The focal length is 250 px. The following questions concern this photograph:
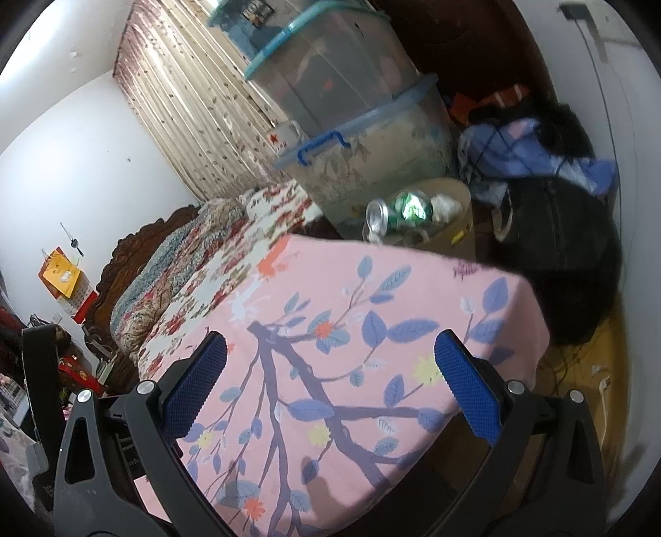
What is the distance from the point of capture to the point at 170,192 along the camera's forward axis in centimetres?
221.1

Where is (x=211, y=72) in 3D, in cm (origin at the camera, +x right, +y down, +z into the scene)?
(-77.5, -126.4, 117.6)

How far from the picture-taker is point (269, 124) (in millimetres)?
1358

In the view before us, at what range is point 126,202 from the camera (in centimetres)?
186.6

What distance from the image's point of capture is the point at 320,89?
0.545m

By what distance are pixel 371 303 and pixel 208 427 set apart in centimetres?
28.4

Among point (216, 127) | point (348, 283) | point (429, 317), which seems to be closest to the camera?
point (429, 317)

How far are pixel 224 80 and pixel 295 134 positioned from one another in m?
1.123

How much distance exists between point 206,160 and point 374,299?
2139 millimetres

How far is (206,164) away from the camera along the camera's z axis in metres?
1.904

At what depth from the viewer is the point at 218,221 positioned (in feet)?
5.323

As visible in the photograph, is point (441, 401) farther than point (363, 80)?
No

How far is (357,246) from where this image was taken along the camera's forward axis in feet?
1.362

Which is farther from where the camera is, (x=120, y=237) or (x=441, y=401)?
(x=120, y=237)

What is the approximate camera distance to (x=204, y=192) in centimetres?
227.8

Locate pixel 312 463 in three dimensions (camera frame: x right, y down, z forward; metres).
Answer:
(-0.016, 0.178, 0.179)

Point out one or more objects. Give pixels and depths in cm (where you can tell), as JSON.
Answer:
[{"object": "pink tree-print cloth", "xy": [372, 322], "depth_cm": 28.1}, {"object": "yellow floor", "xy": [587, 364]}, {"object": "black bag", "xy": [554, 256]}, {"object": "green drink can", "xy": [400, 207], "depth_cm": 39.4}, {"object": "tan round bin", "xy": [455, 240], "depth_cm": 36.1}]

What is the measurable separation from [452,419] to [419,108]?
61.7 cm
